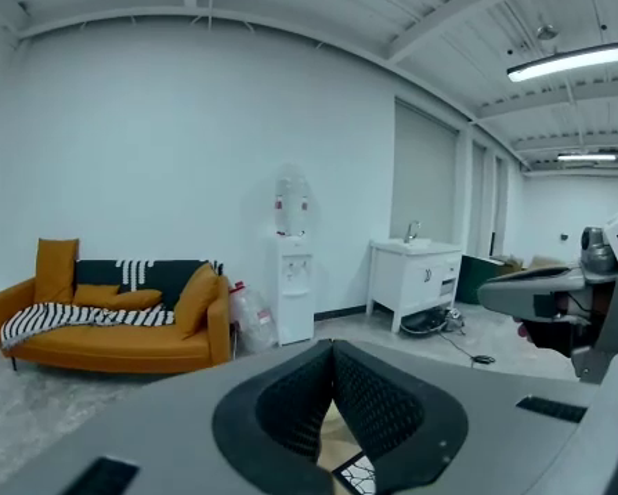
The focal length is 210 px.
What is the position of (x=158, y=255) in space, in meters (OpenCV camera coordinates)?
(-1.192, 0.065, 1.486)

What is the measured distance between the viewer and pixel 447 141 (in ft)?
8.395

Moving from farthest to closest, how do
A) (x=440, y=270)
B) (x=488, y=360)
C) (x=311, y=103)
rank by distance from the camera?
(x=440, y=270) > (x=311, y=103) > (x=488, y=360)

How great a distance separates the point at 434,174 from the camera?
2513 mm

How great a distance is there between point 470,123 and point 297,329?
3.925 m

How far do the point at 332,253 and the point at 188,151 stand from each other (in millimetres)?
1526

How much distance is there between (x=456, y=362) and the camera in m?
1.281

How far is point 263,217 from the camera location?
1.727 meters

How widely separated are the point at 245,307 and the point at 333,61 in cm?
244.5

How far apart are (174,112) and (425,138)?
2849mm

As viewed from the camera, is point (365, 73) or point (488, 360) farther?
point (365, 73)

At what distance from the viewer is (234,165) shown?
157.7 centimetres

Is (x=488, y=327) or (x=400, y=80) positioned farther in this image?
(x=400, y=80)

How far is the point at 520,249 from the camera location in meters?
3.837

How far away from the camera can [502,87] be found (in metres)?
1.605

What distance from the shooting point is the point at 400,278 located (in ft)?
5.815

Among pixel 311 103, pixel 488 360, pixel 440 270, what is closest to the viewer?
pixel 488 360

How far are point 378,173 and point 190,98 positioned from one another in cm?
187.9

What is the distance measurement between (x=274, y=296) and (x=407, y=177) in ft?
6.679

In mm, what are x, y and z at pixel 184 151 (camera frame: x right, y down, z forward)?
(-979, -733, 1429)

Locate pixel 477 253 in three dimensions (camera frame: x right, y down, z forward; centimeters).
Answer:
(329.3, 14.4, 333.5)

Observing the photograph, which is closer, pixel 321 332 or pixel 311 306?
pixel 311 306

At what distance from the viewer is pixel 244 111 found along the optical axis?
1.520 meters
